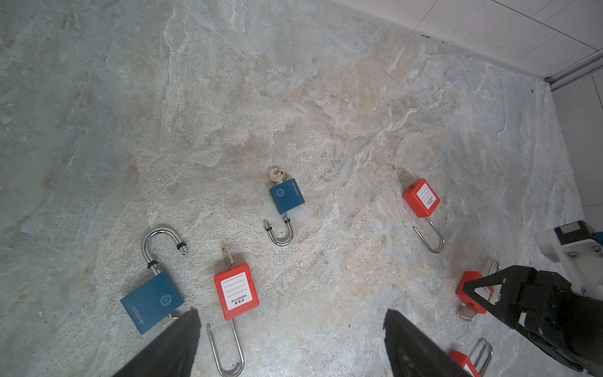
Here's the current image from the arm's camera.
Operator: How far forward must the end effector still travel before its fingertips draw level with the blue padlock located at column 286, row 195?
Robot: approx. 7.3 in
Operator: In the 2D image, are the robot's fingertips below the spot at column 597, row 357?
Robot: nope
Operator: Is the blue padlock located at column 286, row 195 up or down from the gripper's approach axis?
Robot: down
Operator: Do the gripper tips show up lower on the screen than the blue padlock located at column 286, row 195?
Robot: yep
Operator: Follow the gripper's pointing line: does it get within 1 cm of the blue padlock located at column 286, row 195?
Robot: nope
